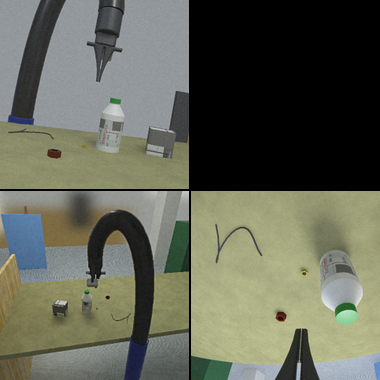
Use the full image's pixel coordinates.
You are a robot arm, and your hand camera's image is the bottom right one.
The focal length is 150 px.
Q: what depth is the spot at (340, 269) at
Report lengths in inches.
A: 8.2 inches.
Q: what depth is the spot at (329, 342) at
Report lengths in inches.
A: 18.2 inches.
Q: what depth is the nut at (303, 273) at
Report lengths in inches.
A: 12.2 inches.
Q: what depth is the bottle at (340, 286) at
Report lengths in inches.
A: 7.3 inches.
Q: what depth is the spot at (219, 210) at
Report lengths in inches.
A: 10.0 inches.
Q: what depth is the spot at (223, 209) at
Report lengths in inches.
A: 9.9 inches.
